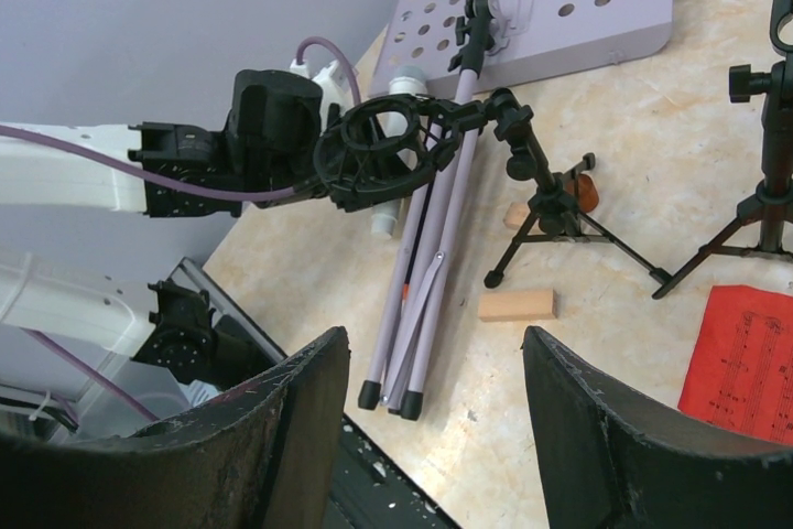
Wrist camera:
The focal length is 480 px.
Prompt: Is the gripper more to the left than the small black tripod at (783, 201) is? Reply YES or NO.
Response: YES

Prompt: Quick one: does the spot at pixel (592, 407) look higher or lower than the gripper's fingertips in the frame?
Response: Lower

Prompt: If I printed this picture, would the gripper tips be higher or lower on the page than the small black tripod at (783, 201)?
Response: Lower

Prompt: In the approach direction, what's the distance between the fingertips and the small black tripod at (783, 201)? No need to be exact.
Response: About 14 cm

